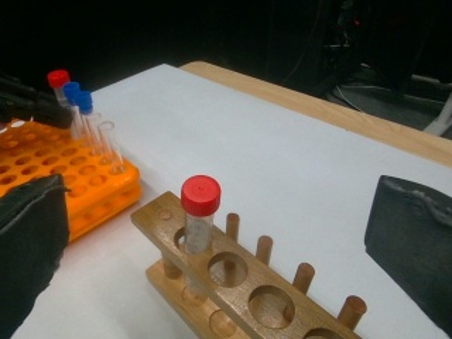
- Which side of the image is free of the orange rack at (x=34, y=151), left or right?
- right
- Sweeping your eyes across from the left edge, would the orange rack at (x=34, y=151) be seen after or before the midpoint?
- before
